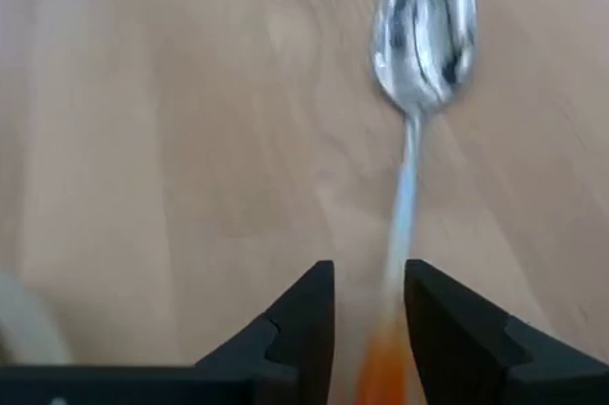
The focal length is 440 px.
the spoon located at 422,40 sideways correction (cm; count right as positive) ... 2.1
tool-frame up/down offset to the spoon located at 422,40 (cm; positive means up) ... 5.6
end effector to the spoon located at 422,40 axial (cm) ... 5.2
